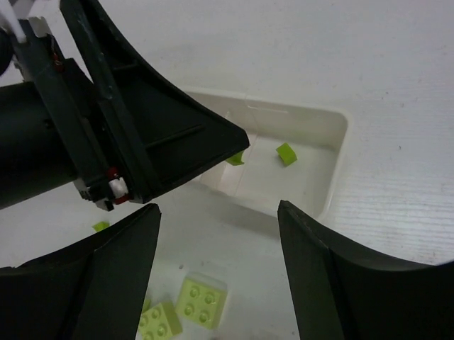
Hey, is the lime green lego brick located at (159, 324) off to the left of your fingertips?
[A] Yes [B] No
-> A
If the goal is to move the gripper toward the white tray located at (316, 132), is the correct sideways direction left or right?
[A] right [B] left
-> A
Toward the white tray located at (316, 132), does the lime green lego brick located at (159, 324) need to move up or down in the image?
[A] up [B] down
-> A
